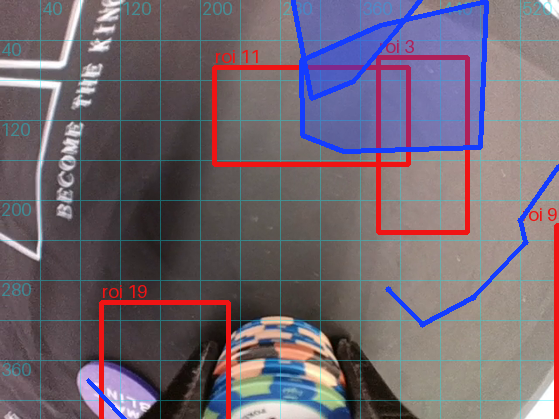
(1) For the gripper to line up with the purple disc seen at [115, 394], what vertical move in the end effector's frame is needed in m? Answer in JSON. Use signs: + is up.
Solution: {"up_m": -0.032}
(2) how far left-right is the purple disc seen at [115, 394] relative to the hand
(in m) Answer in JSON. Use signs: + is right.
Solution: {"right_m": -0.072}
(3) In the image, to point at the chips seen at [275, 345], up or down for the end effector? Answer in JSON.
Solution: {"estimate": "up"}
